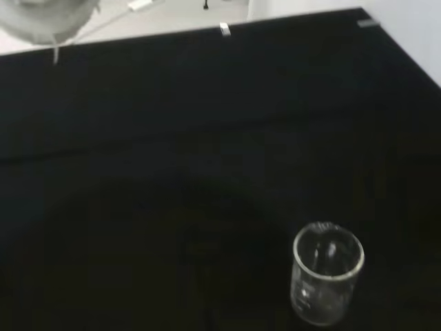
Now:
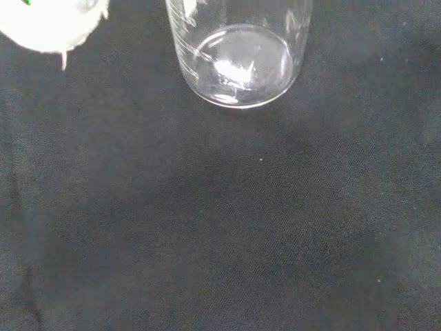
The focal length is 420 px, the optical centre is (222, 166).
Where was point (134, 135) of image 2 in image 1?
out of view
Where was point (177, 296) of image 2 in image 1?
out of view
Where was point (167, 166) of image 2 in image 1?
out of view
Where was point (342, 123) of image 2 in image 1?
out of view
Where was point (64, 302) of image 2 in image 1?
out of view
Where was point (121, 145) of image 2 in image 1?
out of view
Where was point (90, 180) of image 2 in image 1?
out of view
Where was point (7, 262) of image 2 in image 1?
out of view
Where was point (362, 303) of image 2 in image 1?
out of view
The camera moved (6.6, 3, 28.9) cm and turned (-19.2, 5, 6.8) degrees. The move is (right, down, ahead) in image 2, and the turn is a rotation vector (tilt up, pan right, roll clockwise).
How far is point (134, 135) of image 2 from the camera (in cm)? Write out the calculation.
Same point in image 1: out of view, so can't triangulate
Estimated depth ≈ 21.7 cm
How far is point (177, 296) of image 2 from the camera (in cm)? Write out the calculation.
Same point in image 1: out of view, so can't triangulate
Estimated depth ≈ 18.3 cm
